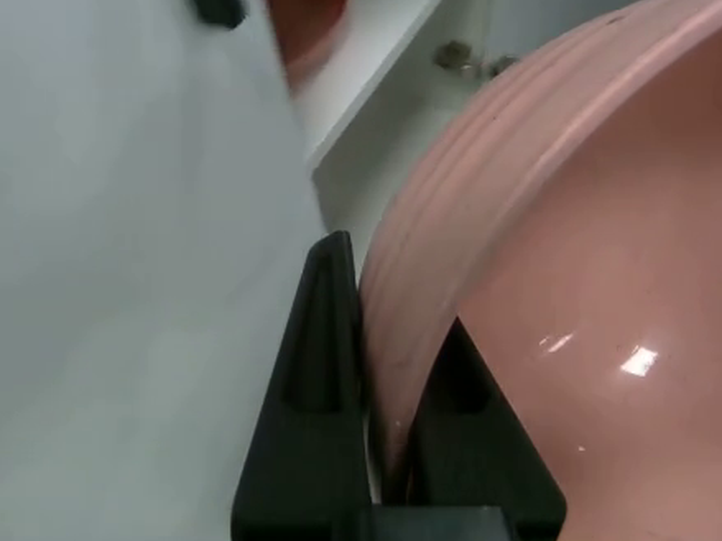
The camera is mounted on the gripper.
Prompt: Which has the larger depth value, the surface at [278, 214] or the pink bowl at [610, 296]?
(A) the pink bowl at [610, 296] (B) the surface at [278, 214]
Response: B

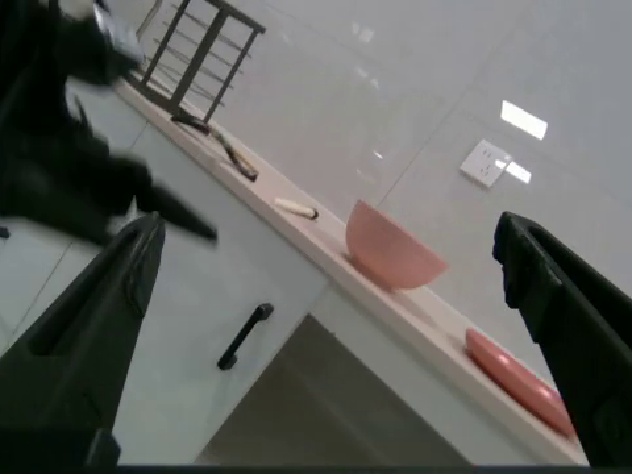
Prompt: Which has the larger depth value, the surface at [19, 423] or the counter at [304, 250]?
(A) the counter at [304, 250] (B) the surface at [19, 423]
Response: A

